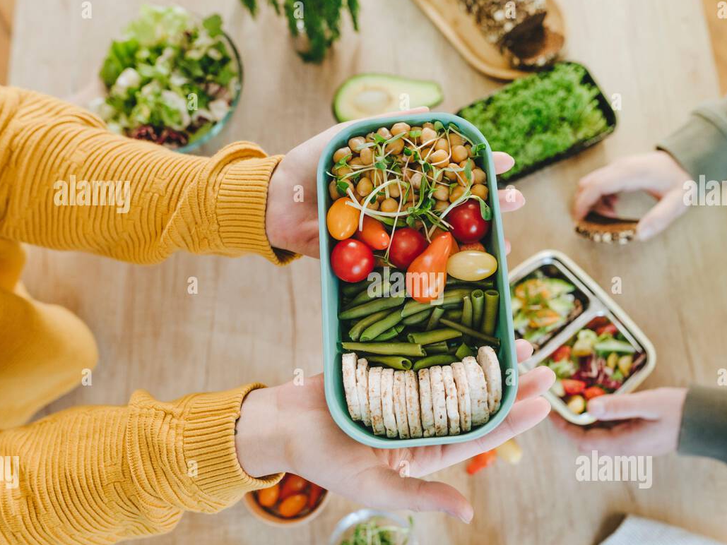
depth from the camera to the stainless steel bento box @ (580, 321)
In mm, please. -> Approximately 599 mm
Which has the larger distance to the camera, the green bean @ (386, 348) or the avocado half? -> The avocado half
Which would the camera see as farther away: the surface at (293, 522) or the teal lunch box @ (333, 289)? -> The surface at (293, 522)
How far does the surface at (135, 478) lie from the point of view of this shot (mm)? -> Approximately 441 mm
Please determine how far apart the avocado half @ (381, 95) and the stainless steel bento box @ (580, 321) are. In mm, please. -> Approximately 263 mm
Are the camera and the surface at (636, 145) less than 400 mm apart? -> No
